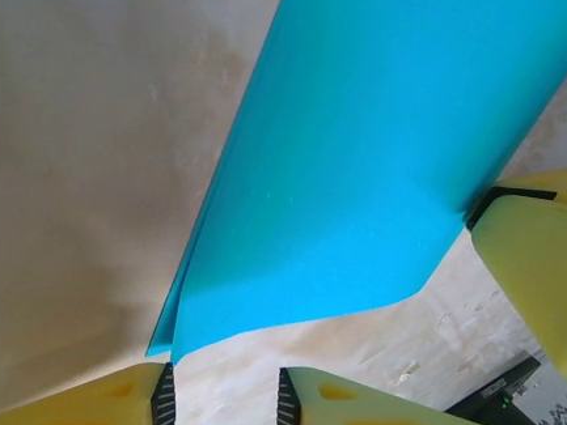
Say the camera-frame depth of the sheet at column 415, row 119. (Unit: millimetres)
108 mm

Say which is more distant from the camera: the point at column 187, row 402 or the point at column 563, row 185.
the point at column 563, row 185

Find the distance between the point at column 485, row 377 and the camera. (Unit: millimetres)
410 mm

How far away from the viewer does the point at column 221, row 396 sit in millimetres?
137 mm

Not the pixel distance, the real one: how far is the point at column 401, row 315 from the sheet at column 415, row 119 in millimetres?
98 mm

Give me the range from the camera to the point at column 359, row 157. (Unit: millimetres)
104 mm

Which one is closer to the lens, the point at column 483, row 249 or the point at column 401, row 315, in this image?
the point at column 483, row 249

